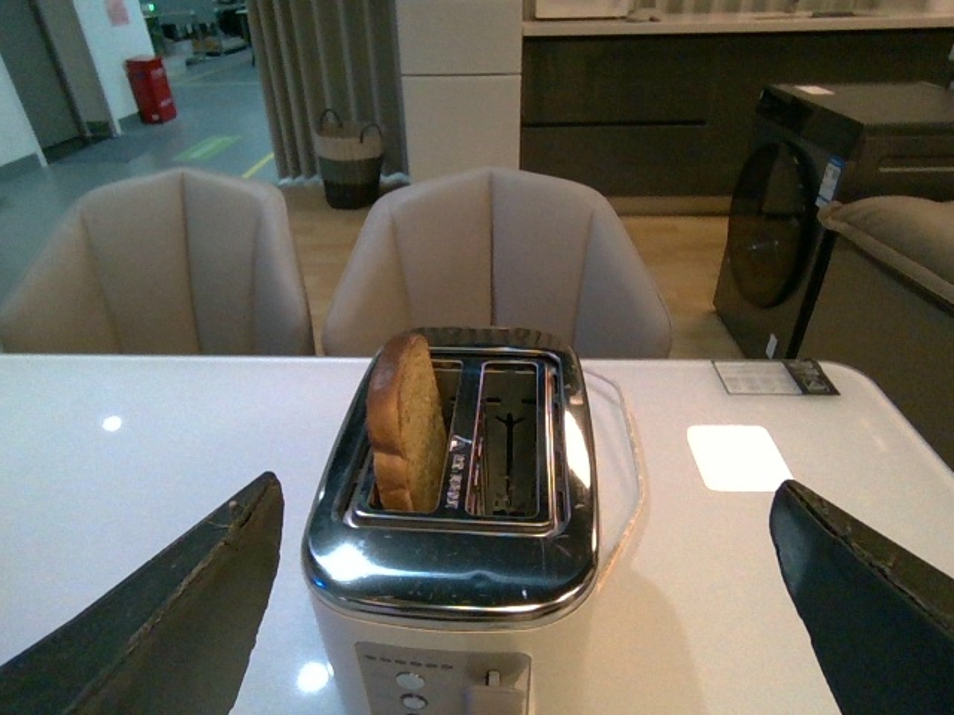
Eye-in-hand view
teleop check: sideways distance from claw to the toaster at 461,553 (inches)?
0.6 in to the left

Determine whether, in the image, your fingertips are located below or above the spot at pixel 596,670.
Above

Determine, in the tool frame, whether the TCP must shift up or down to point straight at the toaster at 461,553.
Down

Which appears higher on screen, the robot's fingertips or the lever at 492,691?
The robot's fingertips

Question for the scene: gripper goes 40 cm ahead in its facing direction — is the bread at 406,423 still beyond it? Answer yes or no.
No

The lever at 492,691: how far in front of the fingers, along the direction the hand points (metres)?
~0.086 m

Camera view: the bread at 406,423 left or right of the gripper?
Left

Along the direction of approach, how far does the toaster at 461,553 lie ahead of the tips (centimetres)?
~12.2 cm

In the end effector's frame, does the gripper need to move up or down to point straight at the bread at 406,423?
Down

